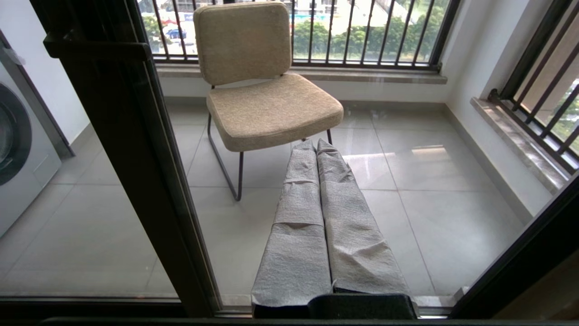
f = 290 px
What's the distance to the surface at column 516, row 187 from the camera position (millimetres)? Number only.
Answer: 1505
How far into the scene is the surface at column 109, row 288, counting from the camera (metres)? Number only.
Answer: 1.186
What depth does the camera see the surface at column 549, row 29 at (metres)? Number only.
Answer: 1.441
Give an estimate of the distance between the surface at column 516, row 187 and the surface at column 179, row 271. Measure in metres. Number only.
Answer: 1.621
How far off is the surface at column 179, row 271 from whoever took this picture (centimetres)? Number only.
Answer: 74.6
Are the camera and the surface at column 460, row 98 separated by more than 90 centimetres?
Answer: yep
